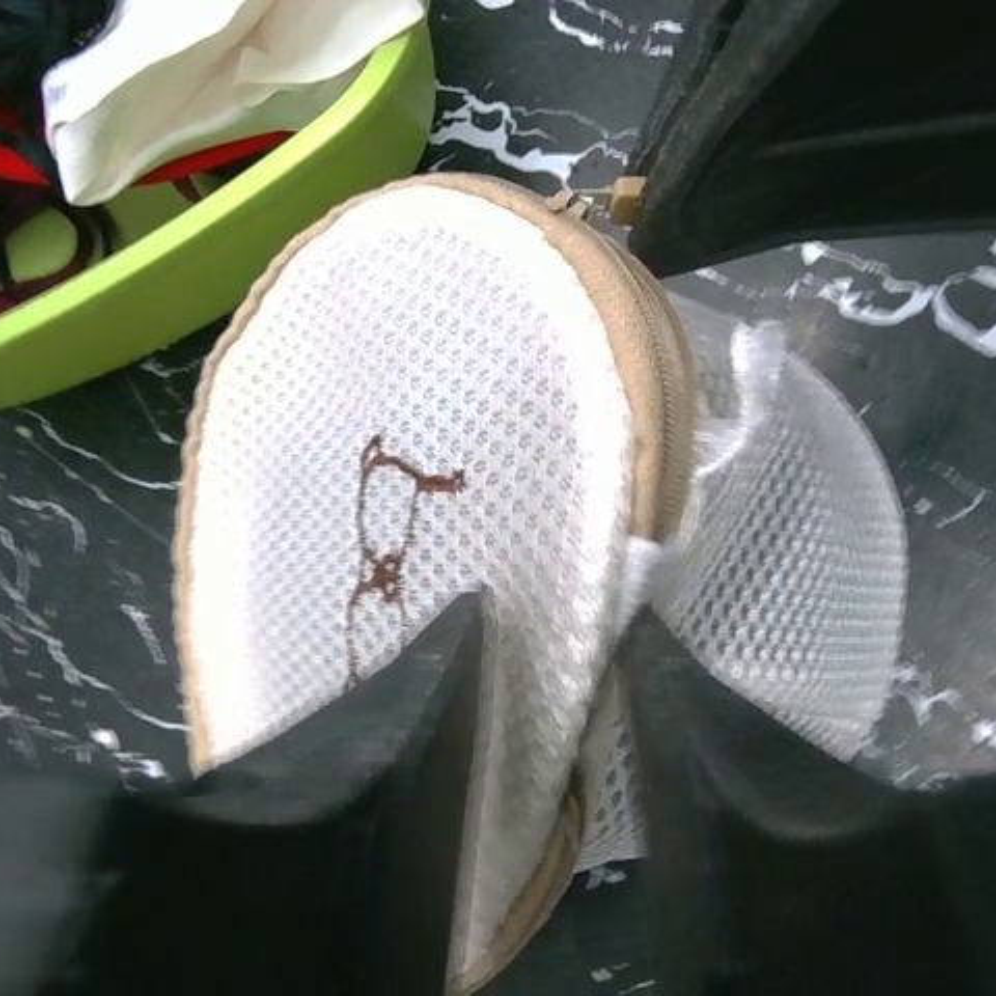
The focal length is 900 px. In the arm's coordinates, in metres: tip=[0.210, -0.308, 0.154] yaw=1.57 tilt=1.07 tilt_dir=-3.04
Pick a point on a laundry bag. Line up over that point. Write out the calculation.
Laundry bag: at (486, 424)
Where the gripper would land: (553, 619)
Offset right in the image ≈ -0.010 m
Offset up in the image ≈ 0.032 m
Image right, in the arm's axes = (cos(yaw), sin(yaw)) = (cos(1.57), sin(1.57)) = (0.001, 1.000)
Image up, in the arm's axes = (-sin(yaw), cos(yaw)) = (-1.000, 0.001)
Move = offset right · image right + offset up · image up = -0.010 · (0.001, 1.000) + 0.032 · (-1.000, 0.001) = (-0.032, -0.010) m
Goal = tip + move = (0.210, -0.308) + (-0.032, -0.010) = (0.178, -0.318) m
Length of the move = √((-0.032)² + (-0.010)²) = 0.034 m
Already lined up (within 0.02 m)? 0.034 ≥ 0.02, so no
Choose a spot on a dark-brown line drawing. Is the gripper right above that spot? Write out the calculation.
Dark-brown line drawing: at (382, 561)
Where the gripper would land: (553, 619)
Offset right in the image ≈ -0.036 m
Offset up in the image ≈ 0.012 m
Image right, in the arm's axes = (cos(yaw), sin(yaw)) = (cos(1.57), sin(1.57)) = (0.001, 1.000)
Image up, in the arm's axes = (-sin(yaw), cos(yaw)) = (-1.000, 0.001)
Move = offset right · image right + offset up · image up = -0.036 · (0.001, 1.000) + 0.012 · (-1.000, 0.001) = (-0.012, -0.036) m
Goal = tip + move = (0.210, -0.308) + (-0.012, -0.036) = (0.198, -0.344) m
Length of the move = √((-0.012)² + (-0.036)²) = 0.038 m
Lined up (within 0.02 m)? 0.038 ≥ 0.02, so no
